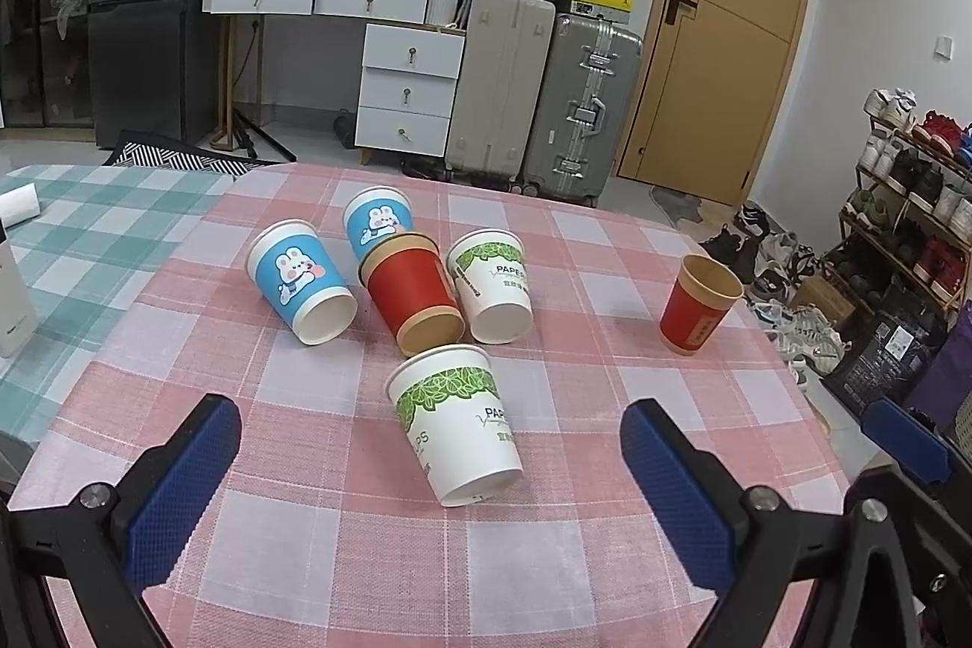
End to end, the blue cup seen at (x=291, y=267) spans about 12cm.
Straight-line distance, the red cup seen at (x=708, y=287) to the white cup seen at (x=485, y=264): 27cm.
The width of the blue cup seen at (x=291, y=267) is 6cm.
